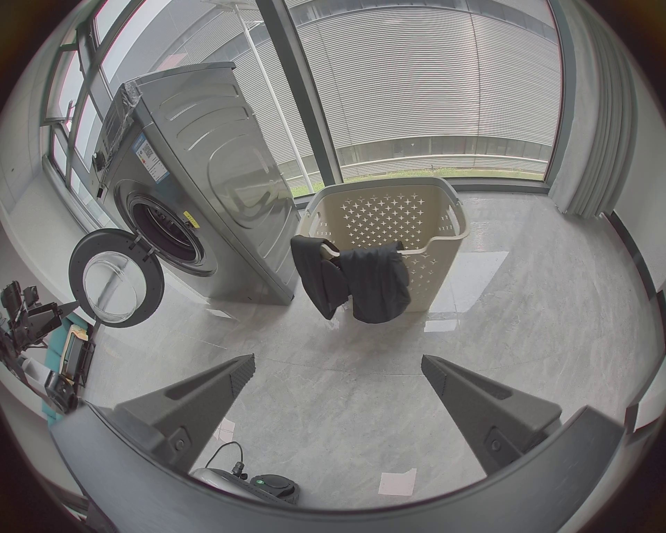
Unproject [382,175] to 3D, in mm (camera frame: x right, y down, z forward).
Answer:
(286, -538, 983)

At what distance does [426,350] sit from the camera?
0.483m

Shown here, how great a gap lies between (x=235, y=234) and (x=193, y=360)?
2.329 feet

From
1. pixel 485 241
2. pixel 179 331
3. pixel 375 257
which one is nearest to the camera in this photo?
pixel 375 257

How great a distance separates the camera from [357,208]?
1.841 feet

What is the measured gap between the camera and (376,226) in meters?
0.603

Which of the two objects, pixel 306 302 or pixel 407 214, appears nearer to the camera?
pixel 407 214

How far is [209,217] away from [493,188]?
137.9 centimetres

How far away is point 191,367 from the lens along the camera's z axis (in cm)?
64.1

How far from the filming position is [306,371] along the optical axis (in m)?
0.542

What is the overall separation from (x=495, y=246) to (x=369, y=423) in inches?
32.41

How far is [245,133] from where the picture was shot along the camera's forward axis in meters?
0.442

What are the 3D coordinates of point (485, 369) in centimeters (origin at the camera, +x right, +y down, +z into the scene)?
(44.6, 30.5, 38.6)

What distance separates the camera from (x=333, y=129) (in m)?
0.795

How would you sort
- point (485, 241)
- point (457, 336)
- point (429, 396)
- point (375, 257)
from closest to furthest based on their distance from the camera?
point (375, 257)
point (429, 396)
point (457, 336)
point (485, 241)

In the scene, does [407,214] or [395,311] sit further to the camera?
[407,214]

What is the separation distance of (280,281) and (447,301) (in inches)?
23.52

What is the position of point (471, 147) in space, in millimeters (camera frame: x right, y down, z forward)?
(758, -657, 728)

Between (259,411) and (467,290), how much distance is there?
0.835 meters

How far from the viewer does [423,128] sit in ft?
2.349

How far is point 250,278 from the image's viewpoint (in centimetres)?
56.5

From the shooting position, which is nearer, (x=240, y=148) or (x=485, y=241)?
(x=240, y=148)

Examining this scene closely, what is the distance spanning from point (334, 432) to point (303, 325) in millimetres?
375
